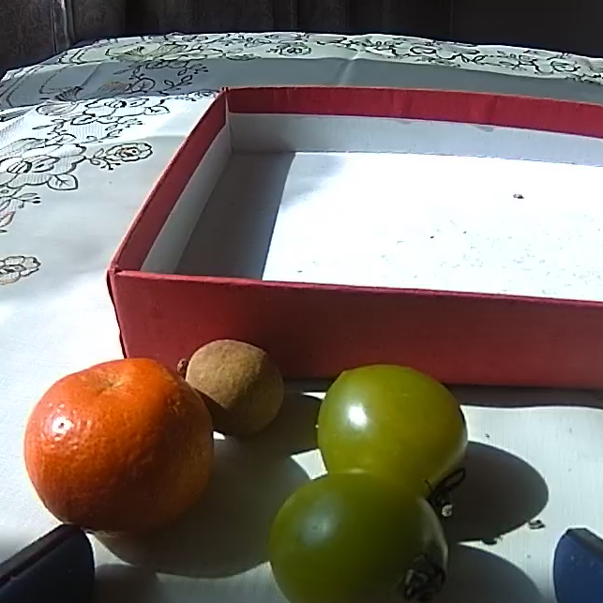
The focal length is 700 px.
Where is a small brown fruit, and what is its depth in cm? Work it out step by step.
Location: (238, 387)
Edges: (211, 343), (265, 428)
Size in pixels = √((265 − 211)² + (428 − 343)²) = 101 px
Physical size ≈ 2.6 cm
Distance = focal length × physical size / size in pixels = 700 × 2.6 / 101 = 18.0 cm
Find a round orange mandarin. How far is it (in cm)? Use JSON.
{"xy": [119, 458], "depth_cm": 13.9}
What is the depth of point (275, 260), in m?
0.254
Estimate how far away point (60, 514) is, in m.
0.143
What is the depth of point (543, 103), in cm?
32.4
